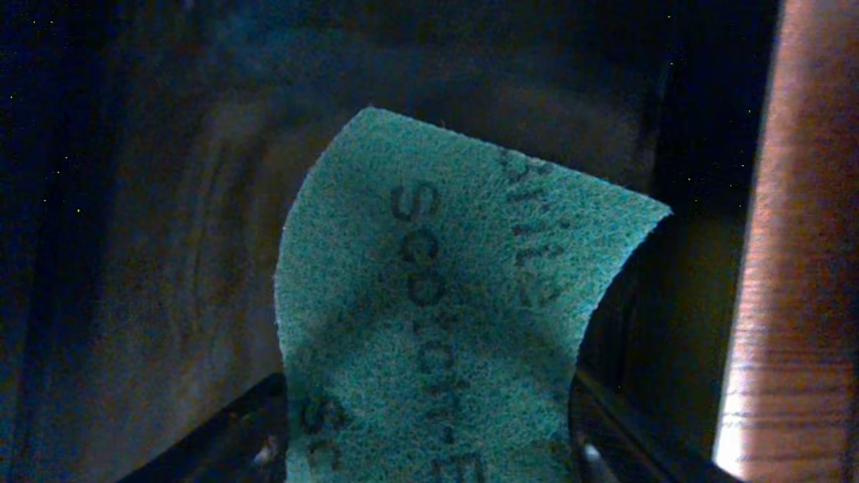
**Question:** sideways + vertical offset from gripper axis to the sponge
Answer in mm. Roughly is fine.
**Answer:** 7 right, 32 up

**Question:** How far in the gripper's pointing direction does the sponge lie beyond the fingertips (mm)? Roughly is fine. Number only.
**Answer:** 11

